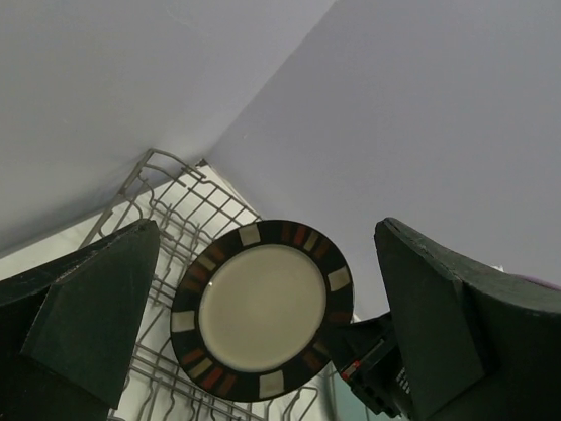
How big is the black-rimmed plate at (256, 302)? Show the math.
Physical span ≈ 21.7 cm
Edges: (214, 395), (305, 226)
Apparent span = √((305 − 214)² + (395 − 226)²) = 192 px
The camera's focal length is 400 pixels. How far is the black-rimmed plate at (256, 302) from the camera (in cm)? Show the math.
Distance = focal length × physical span ÷ apparent span = 400 × 21.7 ÷ 192 = 45.2 cm
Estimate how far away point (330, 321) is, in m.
0.42
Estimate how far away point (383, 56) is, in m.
0.72
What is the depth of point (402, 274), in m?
0.12
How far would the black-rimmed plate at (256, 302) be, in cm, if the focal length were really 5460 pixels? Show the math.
Distance = focal length × physical span ÷ apparent span = 5460 × 21.7 ÷ 192 = 617.1 cm
